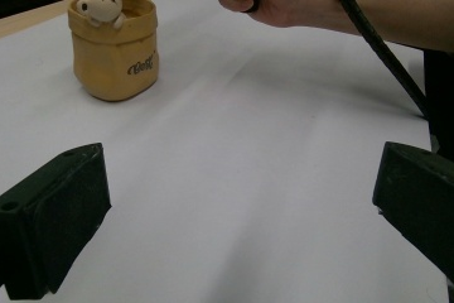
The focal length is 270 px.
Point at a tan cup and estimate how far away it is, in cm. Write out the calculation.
Position in the image: (115, 57)
Edge pixels: (73, 51), (157, 48)
Apparent size = sqrt((157 - 73)**2 + (51 - 48)**2) = 84 px
True size ~ 7.4 cm
Depth = focal length * true size / apparent size = 270 * 7.4 / 84 = 23.8 cm
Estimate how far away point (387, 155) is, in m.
0.087
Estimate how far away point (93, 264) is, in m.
0.162
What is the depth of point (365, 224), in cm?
20.5
